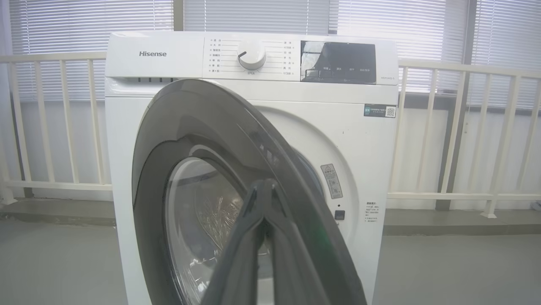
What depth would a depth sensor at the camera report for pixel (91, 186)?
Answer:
1162 millimetres
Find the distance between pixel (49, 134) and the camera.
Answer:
1119 millimetres
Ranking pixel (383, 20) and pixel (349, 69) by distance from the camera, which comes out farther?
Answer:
Pixel (383, 20)
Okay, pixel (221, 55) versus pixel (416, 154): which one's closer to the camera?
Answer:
Pixel (221, 55)
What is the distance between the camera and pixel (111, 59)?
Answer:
391 millimetres
